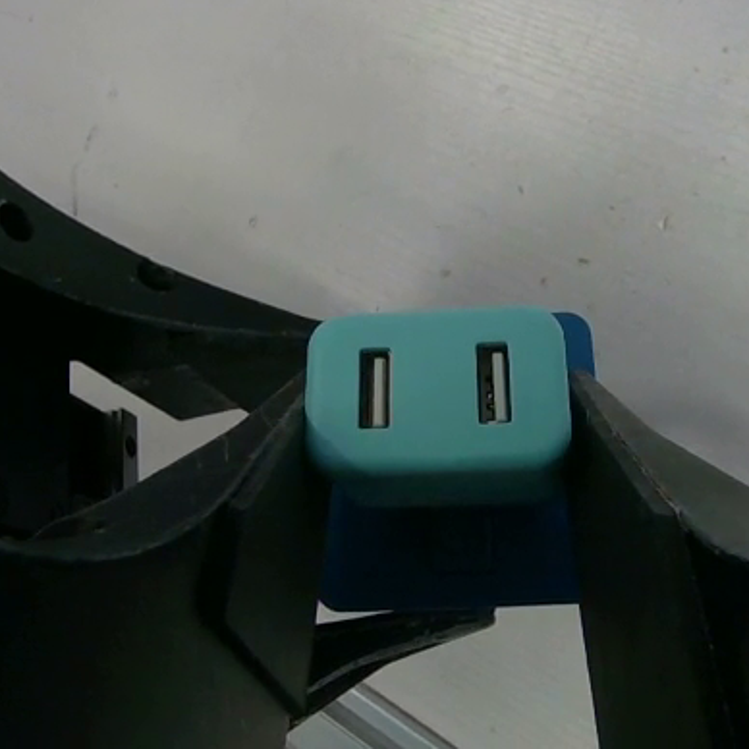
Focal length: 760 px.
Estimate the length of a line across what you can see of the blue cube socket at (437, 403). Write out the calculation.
Physical size ≈ 3.2 cm
Endpoints: (434, 312), (441, 507)
Size in the image = √((441 − 434)² + (507 − 312)²) = 195 px
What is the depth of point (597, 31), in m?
0.251
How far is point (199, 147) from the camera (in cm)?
31.3
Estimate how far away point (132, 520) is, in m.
0.077
